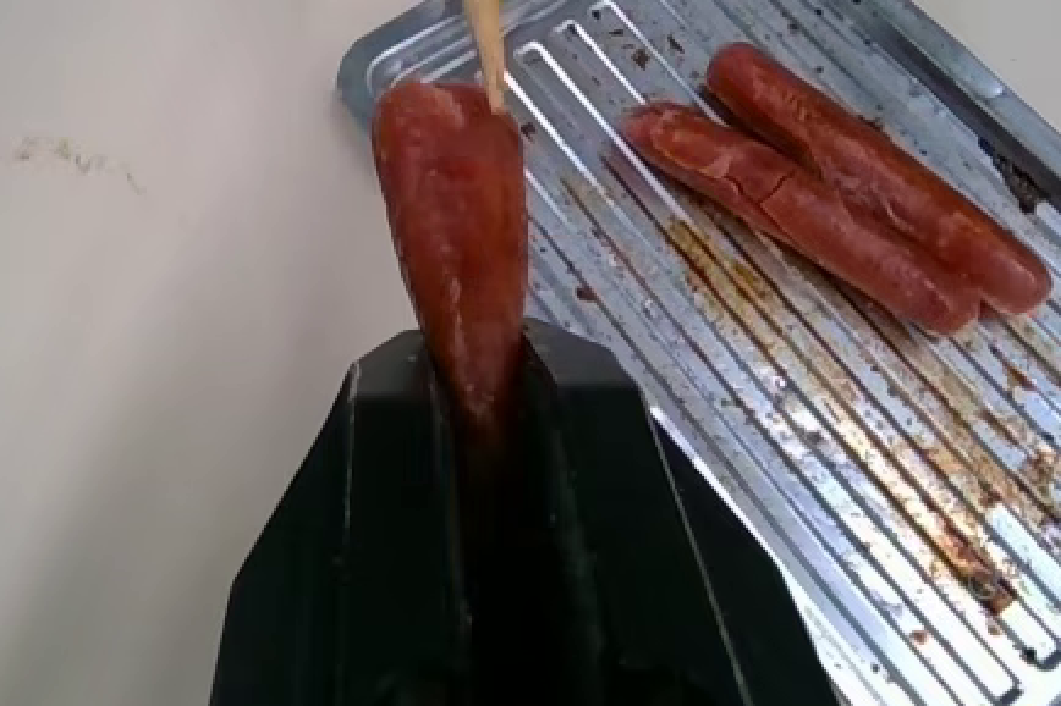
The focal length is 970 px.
What depth would a depth sensor at the camera report for the ridged silver tray?
Answer:
The camera is 209 mm from the ridged silver tray.
How wide is the reddish-brown sausage located at (448,157) where the fingers would close on it?
Answer:
Approximately 12 mm.
Along the viewing direction, how far away is the reddish-brown sausage located at (448,157)?
Answer:
I'd estimate 94 mm.
